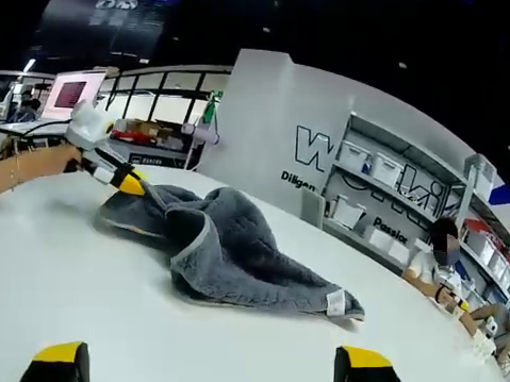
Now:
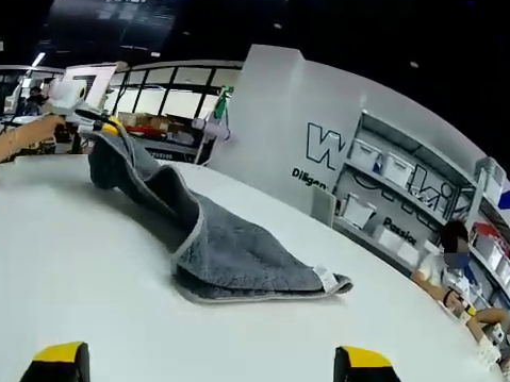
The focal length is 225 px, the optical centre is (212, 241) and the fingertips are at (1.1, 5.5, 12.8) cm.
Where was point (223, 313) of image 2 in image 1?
[222, 320]
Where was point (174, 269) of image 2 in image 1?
[171, 276]
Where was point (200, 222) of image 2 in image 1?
[202, 235]
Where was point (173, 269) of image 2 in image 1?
[170, 276]
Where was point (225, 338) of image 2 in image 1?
[224, 343]
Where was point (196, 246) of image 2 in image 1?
[194, 256]
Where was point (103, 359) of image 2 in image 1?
[103, 361]
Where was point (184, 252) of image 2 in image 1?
[180, 261]
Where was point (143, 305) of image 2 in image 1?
[143, 311]
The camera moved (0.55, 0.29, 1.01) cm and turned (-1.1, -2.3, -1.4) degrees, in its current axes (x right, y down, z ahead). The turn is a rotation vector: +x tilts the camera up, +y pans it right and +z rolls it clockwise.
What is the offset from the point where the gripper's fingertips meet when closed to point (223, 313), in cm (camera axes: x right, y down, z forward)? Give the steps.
Match in image 1: (222, 320)
Lens distortion: small
Without the rotation = (222, 320) rotated by (1.1, 2.3, 1.4) degrees = (229, 316)
Parallax in x = 229 - 223 = 6 px, too small to triangulate
Depth by eye ~ 24.8 cm
Right of the camera ~ 1.2 cm
Down from the camera ~ 8.3 cm
From the fingertips = (right, down, depth) - fingertips = (1.2, 8.3, 24.8) - (1.1, 5.5, 12.8) = (0.1, 2.8, 12.0) cm
Between the fingers? no
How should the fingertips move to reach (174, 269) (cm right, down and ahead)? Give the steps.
Match in image 1: (171, 276)
Lens distortion: small
Without the rotation = (171, 276) rotated by (1.1, 2.3, 1.4) degrees = (180, 270)
Parallax in x = 180 - 174 = 6 px, too small to triangulate
Depth by eye ~ 28.1 cm
Right of the camera ~ -4.9 cm
Down from the camera ~ 3.6 cm
From the fingertips = (right, down, depth) - fingertips = (-4.9, 3.6, 28.1) - (1.1, 5.5, 12.8) = (-6.0, -1.9, 15.3) cm
Between the fingers? no
